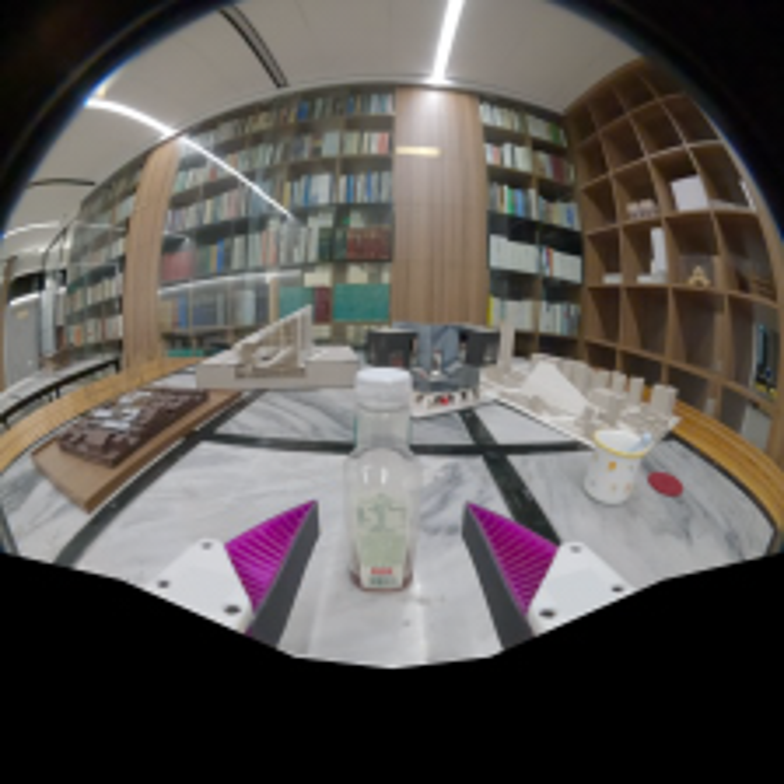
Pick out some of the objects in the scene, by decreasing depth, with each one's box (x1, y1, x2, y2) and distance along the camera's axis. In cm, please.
1. book: [332, 284, 388, 322]; 229.7 cm
2. book: [312, 287, 332, 322]; 228.9 cm
3. book: [280, 287, 312, 318]; 228.3 cm
4. wooden bookshelf: [480, 94, 616, 357]; 214.7 cm
5. wooden bookshelf: [158, 84, 396, 357]; 207.0 cm
6. white architectural model: [196, 304, 360, 388]; 90.4 cm
7. white architectural model: [483, 340, 679, 444]; 75.0 cm
8. white cup: [584, 430, 651, 504]; 34.2 cm
9. clear glass bottle: [343, 368, 420, 592]; 21.7 cm

